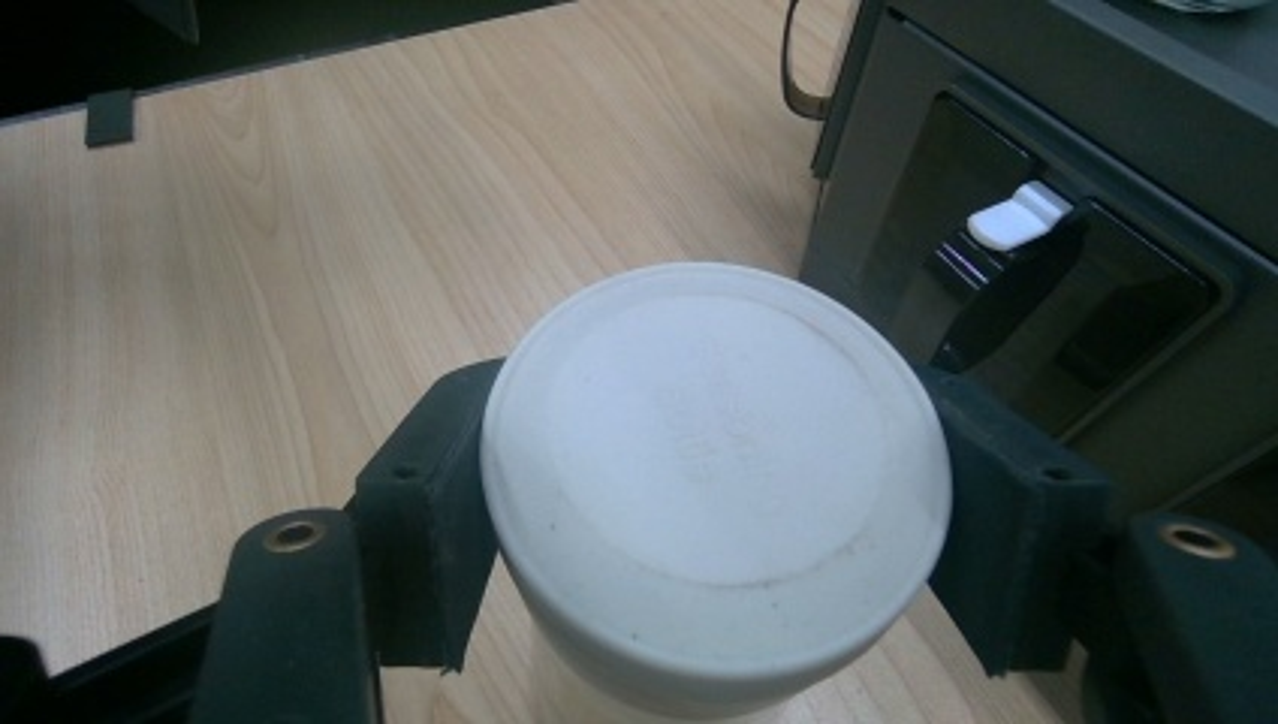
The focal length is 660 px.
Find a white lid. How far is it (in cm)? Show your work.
Pixel: (715, 463)
Edge pixels: (497, 518), (941, 435)
Size in the image = sqrt((941 - 497)^2 + (518 - 435)^2) = 452 px
Actual size: about 5.6 cm
Depth = focal length * actual size / size in the image = 660 * 5.6 / 452 = 8.2 cm
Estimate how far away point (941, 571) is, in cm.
8.5
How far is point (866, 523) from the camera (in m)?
0.076
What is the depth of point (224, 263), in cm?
29.6
